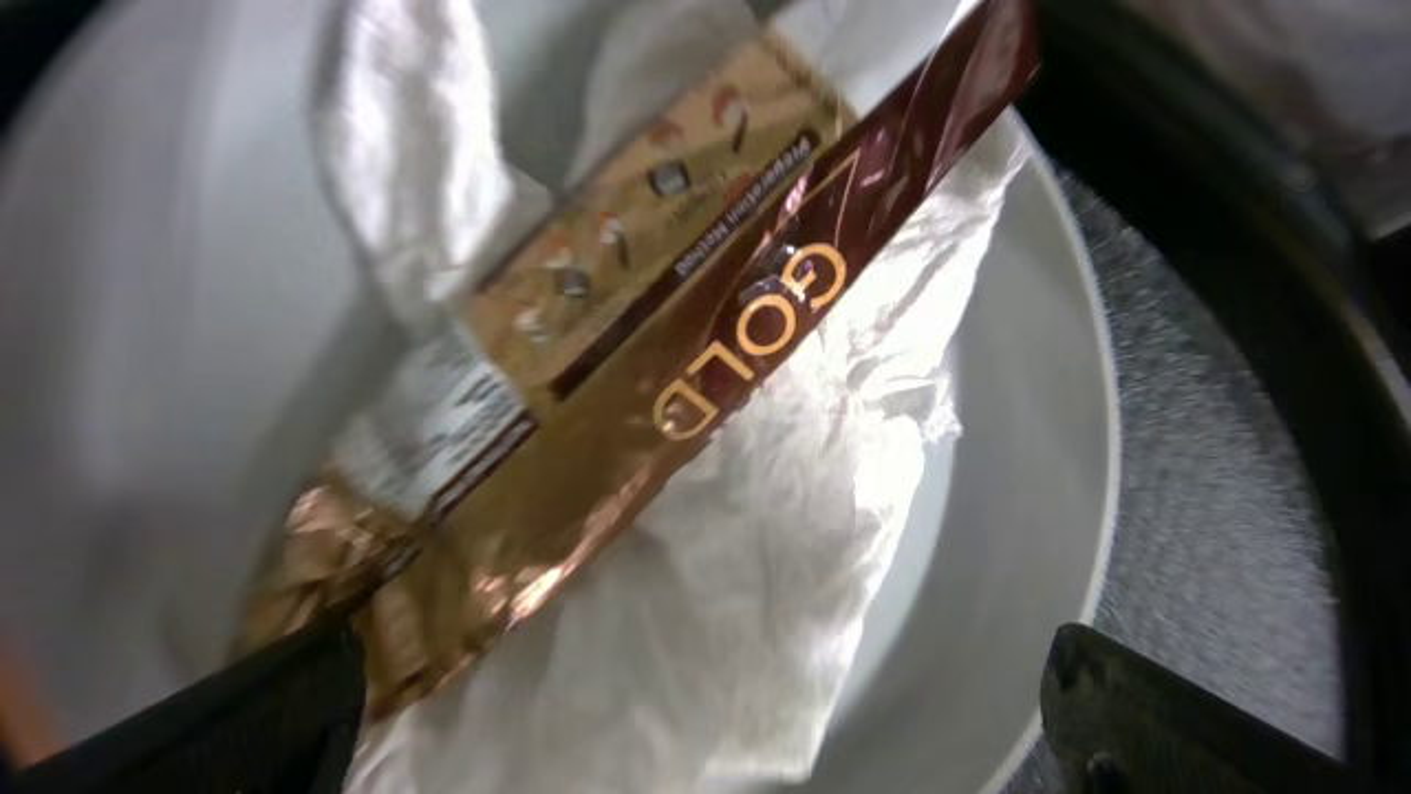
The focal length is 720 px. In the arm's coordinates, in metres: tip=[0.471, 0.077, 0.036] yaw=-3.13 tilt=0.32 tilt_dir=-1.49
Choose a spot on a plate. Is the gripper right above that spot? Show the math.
Plate: at (1059, 552)
Spot straight below the gripper: (704, 559)
Offset right in the image ≈ 0.063 m
Offset up in the image ≈ 0.004 m
Image right, in the arm's axes = (cos(yaw), sin(yaw)) = (cos(-3.13), sin(-3.13)) = (-1.000, -0.012)
Image up, in the arm's axes = (-sin(yaw), cos(yaw)) = (0.012, -1.000)
Move = offset right × image right + offset up × image up = 0.063 × (-1.000, -0.012) + 0.004 × (0.012, -1.000) = (-0.063, -0.005) m
New position = tip + move = (0.471, 0.077) + (-0.063, -0.005) = (0.408, 0.072) m
Length of the move = √((-0.063)² + (-0.005)²) = 0.063 m
Lined up (within 0.02 m)? 0.063 ≥ 0.02, so no
